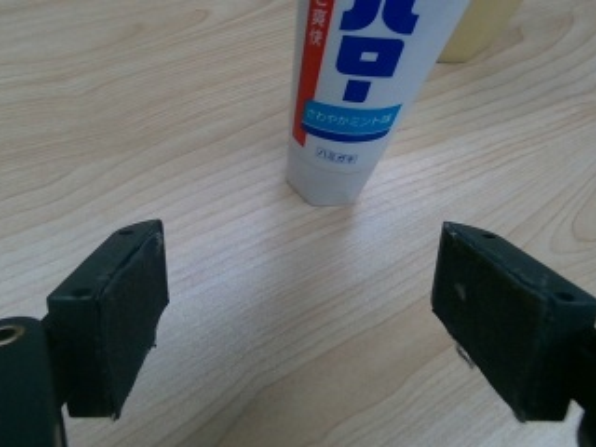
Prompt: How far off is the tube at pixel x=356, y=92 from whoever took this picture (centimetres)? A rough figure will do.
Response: 13

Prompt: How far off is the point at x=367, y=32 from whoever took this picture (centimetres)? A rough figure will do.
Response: 11

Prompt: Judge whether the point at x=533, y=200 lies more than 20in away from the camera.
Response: No.

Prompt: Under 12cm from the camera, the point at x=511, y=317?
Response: Yes.

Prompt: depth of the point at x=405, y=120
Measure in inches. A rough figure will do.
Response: 9

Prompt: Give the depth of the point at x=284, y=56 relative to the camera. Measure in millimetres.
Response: 234

